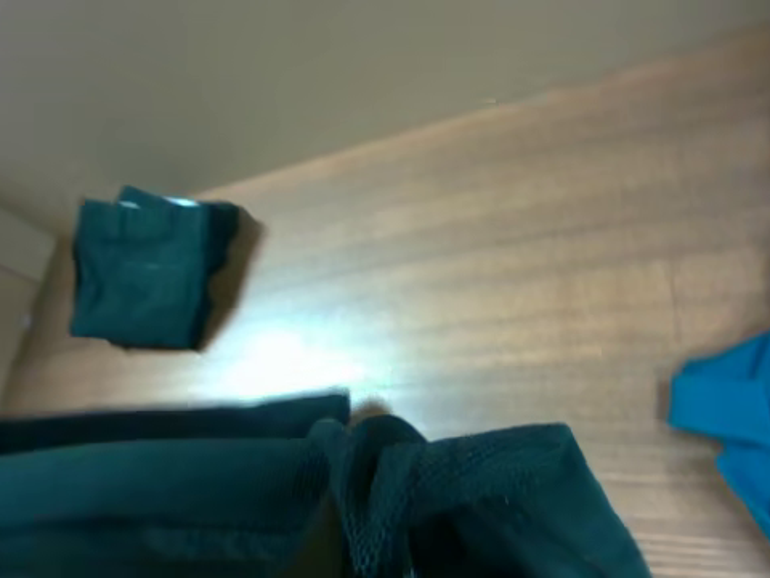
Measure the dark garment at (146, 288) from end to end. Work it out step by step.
Actual span ≈ 23.7 cm
Edges: (137, 346), (161, 197)
Span in pixels = √((161 - 137)² + (346 - 197)²) = 151 px
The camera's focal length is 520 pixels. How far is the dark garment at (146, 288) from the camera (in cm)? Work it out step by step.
Depth = focal length × actual span / span in pixels = 520 × 23.7 / 151 = 81.6 cm
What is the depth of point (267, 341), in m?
0.736
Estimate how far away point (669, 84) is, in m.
0.640
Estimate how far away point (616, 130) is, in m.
0.643
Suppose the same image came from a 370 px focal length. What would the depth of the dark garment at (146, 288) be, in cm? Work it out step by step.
Depth = focal length × actual span / span in pixels = 370 × 23.7 / 151 = 58.1 cm
